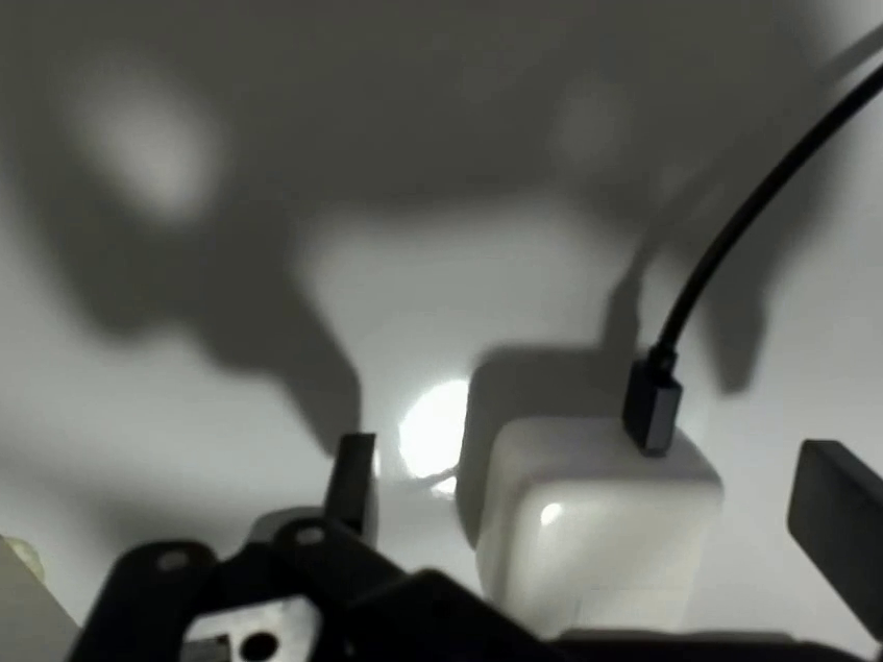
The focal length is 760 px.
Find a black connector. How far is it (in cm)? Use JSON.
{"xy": [651, 408], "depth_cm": 15.1}
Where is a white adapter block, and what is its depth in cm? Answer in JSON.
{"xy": [599, 514], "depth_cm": 14.6}
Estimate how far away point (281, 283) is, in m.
0.15
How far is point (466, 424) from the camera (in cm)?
17.0
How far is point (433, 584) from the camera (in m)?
0.10
